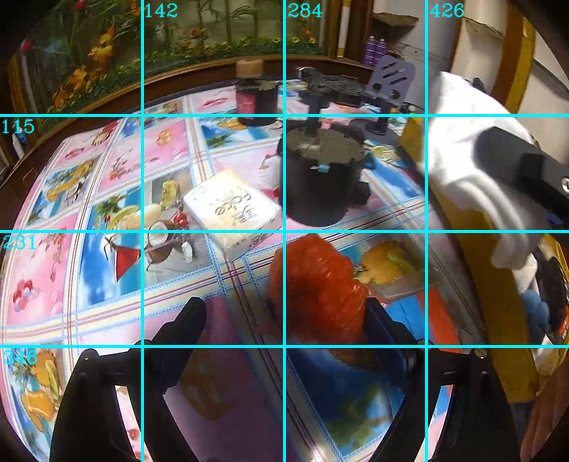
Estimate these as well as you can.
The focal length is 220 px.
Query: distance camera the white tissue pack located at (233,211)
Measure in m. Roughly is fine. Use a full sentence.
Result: Seen from the camera, the white tissue pack located at (233,211) lies at a depth of 0.14 m.
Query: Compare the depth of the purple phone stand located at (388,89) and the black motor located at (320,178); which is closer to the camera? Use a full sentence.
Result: Between the purple phone stand located at (388,89) and the black motor located at (320,178), the one that comes first in depth is the black motor.
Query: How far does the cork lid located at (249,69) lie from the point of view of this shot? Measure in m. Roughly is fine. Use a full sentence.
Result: From where the picture was taken, the cork lid located at (249,69) is about 0.20 m away.
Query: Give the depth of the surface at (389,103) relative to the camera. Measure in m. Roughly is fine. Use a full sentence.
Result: Judging by eye, the surface at (389,103) is 0.23 m from the camera.
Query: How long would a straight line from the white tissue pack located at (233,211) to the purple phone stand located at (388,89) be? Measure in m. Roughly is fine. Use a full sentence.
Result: Taking depth into account, the white tissue pack located at (233,211) and the purple phone stand located at (388,89) are 0.27 m apart.
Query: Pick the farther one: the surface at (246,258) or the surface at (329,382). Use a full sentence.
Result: Of the surface at (246,258) and the surface at (329,382), the one with the larger depth is the surface at (246,258).
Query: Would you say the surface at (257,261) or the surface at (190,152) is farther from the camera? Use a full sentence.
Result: Of the pair the surface at (257,261) and the surface at (190,152), the one farther out is the surface at (190,152).
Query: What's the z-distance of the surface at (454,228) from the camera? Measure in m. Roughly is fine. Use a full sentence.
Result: The distance from the camera to the surface at (454,228) is 0.16 m.
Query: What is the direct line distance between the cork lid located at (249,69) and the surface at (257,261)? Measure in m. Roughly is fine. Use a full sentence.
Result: The distance of the cork lid located at (249,69) from the surface at (257,261) is about 0.23 m.
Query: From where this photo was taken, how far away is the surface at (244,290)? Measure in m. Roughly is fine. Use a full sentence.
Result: From where the picture was taken, the surface at (244,290) is about 0.13 m away.
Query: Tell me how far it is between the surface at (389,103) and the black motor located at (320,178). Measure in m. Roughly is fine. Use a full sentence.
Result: The actual distance between the surface at (389,103) and the black motor located at (320,178) is close to 0.22 m.
